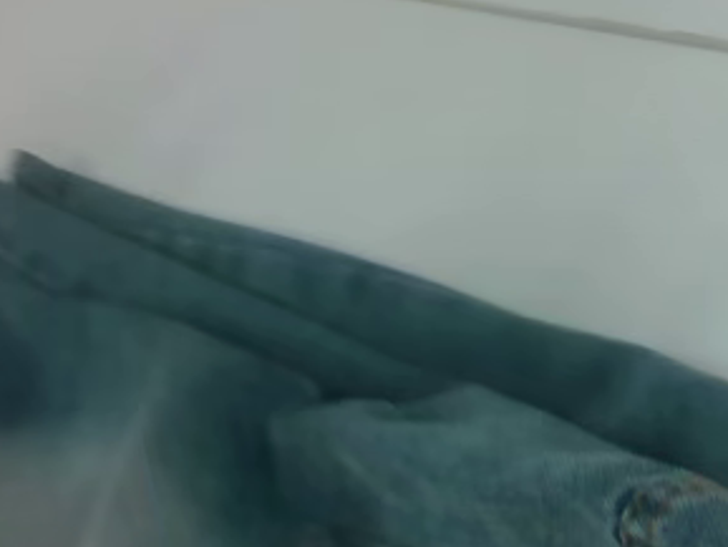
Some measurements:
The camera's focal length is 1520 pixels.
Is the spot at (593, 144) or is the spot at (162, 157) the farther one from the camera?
the spot at (162, 157)
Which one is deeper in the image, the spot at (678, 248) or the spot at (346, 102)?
the spot at (346, 102)
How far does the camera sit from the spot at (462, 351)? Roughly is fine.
0.41 m
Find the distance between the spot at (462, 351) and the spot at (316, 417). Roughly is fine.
0.04 m
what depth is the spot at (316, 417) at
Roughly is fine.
0.41 m
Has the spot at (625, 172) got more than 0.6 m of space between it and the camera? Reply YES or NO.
NO
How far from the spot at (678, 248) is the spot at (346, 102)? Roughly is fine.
0.14 m
